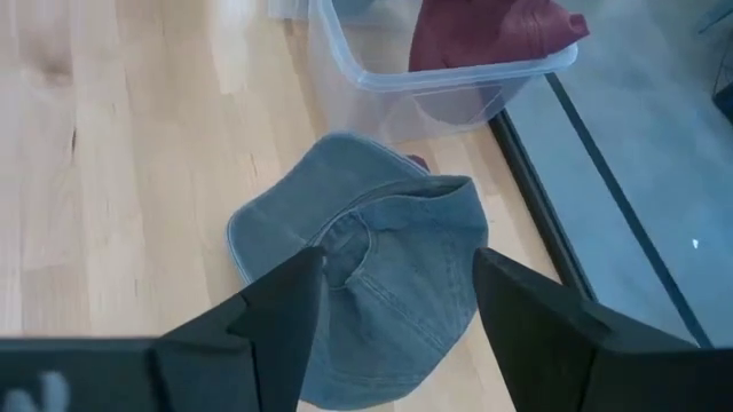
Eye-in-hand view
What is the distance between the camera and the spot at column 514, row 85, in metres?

Looks like 0.387 m.

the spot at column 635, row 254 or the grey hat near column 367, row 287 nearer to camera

Going with the grey hat near column 367, row 287.

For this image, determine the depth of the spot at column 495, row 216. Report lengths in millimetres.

It's about 453 mm away.

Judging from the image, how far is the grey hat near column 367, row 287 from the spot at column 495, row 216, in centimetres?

Best guess: 21.0 cm.

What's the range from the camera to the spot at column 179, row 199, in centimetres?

37.0 cm from the camera.

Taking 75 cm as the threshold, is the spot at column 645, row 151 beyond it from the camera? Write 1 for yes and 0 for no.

1

